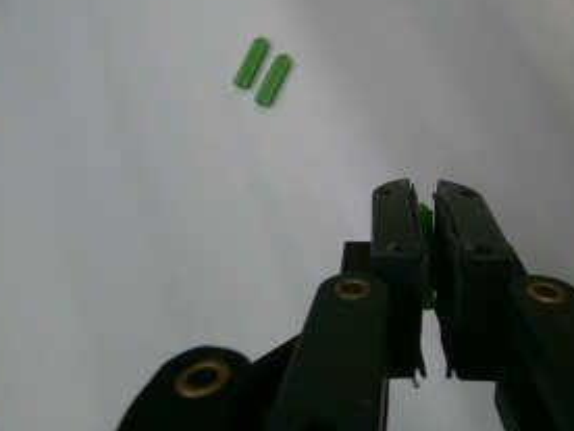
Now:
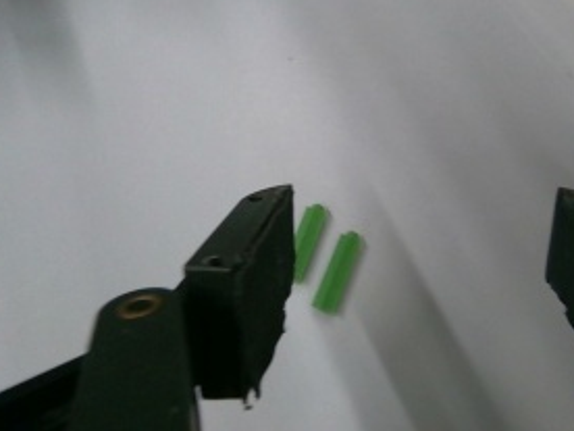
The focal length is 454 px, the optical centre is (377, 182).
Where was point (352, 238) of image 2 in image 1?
[279, 55]
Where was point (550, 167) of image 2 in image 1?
[426, 8]
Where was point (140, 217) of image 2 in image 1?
[129, 44]
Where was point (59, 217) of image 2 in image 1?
[70, 45]
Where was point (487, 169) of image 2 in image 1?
[381, 9]
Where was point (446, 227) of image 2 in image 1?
[346, 48]
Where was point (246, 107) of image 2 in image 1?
out of view
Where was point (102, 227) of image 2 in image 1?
[102, 52]
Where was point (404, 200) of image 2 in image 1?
[319, 31]
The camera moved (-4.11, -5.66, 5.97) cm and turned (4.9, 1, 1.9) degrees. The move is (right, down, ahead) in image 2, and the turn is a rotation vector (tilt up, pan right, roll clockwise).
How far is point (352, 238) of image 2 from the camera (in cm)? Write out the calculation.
In image 1: (279, 55)
Lens distortion: small
Corrected for the turn = (279, 55) rotated by (-4.9, -1, -1.9) degrees = (269, 99)
Parallax in y = 99 - 238 = -139 px
Pixels from centre = 99 - 182 = -83 px
Depth = (focal length · move down - pixels from centre · move ahead) / parallax = (454 · (-5.66) - (-83) · 5.97) / (-139) = (-2569.64 - (-495.51)) / (-139) = -2074.13 / (-139) = 14.9 cm
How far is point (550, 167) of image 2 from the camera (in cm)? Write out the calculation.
In image 1: (426, 8)
Lens distortion: small
Corrected for the turn = (426, 8) rotated by (-4.9, -1, -1.9) degrees = (412, 50)
Parallax in x = 412 - 550 = -138 px
Pixels from centre = 412 - 377 = 35 px
Depth = (focal length · move right - pixels from centre · move ahead) / parallax = (454 · (-4.11) - 35 · 5.97) / (-138) = (-1865.94 - 208.95) / (-138) = -2074.89 / (-138) = 15.0 cm
